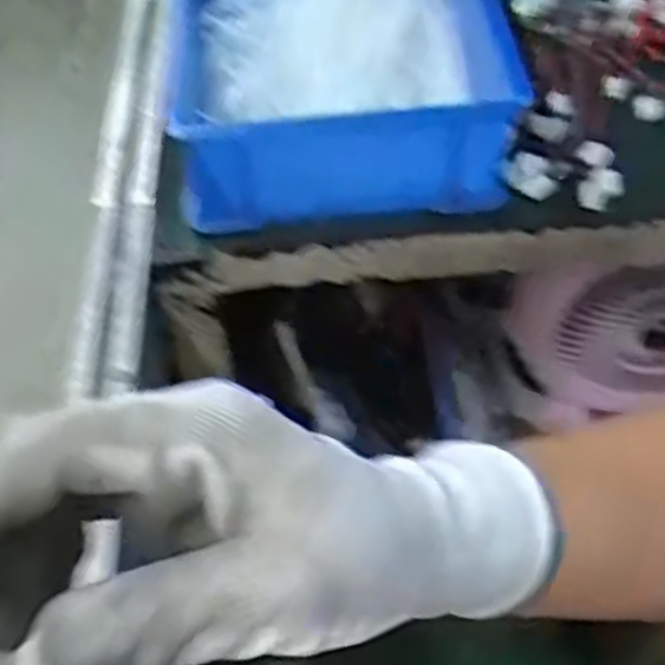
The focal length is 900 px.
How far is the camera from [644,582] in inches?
13.61

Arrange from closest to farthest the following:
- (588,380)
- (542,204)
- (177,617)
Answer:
(177,617)
(542,204)
(588,380)

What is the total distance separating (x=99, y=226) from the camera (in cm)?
59.5

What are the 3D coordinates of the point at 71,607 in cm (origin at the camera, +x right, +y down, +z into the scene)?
(-5.6, 5.9, 18.9)

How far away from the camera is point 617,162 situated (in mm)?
586

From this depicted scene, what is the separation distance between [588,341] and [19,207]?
1.668 feet

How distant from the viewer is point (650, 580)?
34.5 centimetres

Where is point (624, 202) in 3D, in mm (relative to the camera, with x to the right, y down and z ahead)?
(180, -81, 574)

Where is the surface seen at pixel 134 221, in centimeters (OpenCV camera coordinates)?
(-13.5, -7.5, 60.2)

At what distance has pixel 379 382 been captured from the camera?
86.7 cm

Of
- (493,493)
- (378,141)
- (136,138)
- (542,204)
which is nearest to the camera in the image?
(493,493)

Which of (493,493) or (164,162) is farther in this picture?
(164,162)

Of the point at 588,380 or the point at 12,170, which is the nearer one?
the point at 12,170

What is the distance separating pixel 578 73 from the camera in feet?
2.100

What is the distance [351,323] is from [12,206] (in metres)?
0.360

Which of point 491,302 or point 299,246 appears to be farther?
point 491,302

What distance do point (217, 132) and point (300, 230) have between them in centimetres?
8.3

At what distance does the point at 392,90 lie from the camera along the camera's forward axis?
2.040 feet

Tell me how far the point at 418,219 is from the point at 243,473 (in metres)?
0.364

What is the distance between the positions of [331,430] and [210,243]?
1.165 feet

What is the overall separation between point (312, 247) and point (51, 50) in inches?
14.17

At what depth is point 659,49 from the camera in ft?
2.220

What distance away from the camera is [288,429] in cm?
23.3
